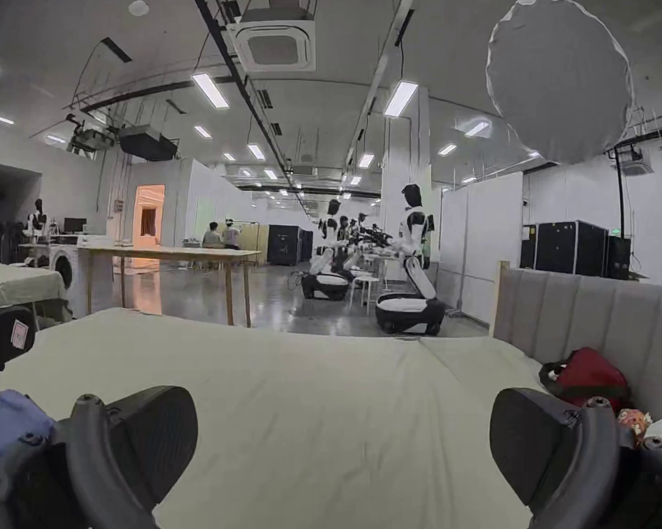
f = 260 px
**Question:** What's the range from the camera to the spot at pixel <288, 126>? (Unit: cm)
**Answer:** Looks like 795.1 cm.

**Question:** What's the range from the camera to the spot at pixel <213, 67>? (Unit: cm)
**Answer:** Looks like 403.0 cm.

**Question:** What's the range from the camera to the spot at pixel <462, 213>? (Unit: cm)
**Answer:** Looks like 323.1 cm.

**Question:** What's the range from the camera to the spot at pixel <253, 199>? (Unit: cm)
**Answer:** Looks like 814.3 cm.

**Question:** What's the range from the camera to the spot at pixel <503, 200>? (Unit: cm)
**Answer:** Looks like 240.5 cm.

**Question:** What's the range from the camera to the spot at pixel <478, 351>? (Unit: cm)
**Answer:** Looks like 90.4 cm.

